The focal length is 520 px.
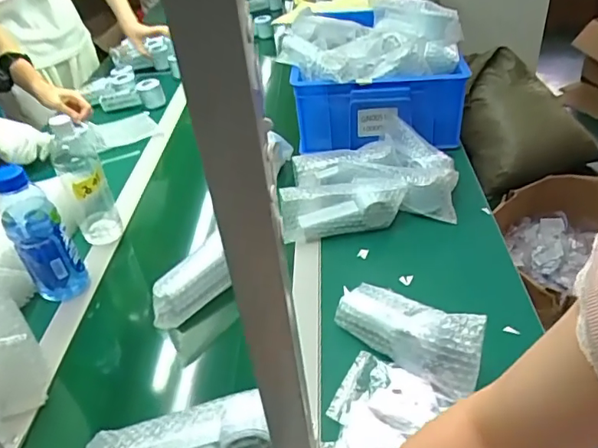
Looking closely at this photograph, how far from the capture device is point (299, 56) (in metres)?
1.039

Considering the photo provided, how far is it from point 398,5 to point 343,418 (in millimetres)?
808

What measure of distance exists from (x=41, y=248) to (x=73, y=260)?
74 millimetres

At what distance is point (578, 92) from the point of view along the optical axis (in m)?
2.364

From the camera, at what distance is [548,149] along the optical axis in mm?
2087

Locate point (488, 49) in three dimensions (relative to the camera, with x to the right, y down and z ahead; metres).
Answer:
(0.724, -0.670, 1.952)

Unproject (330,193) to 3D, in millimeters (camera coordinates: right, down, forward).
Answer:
(51, -48, 832)

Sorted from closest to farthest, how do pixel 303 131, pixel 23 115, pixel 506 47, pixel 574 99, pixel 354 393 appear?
1. pixel 354 393
2. pixel 303 131
3. pixel 23 115
4. pixel 506 47
5. pixel 574 99

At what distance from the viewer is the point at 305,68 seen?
1.007 meters

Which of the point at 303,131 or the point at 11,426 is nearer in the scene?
the point at 11,426

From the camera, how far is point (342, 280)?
2.687ft

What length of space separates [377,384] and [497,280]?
0.338 meters

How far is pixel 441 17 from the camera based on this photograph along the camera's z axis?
3.286ft

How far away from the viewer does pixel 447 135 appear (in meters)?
1.002

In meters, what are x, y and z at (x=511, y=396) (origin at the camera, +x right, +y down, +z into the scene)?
(0.140, 0.114, 0.335)

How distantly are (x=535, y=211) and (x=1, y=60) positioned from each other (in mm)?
1400

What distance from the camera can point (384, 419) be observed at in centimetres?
57.0

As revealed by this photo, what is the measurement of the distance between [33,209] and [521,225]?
127.3 cm

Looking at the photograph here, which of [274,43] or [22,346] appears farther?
[274,43]

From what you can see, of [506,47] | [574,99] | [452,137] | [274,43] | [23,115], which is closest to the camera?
[452,137]

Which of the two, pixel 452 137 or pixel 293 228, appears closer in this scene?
pixel 293 228

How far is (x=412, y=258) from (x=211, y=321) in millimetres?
328

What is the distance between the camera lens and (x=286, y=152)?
108.8cm
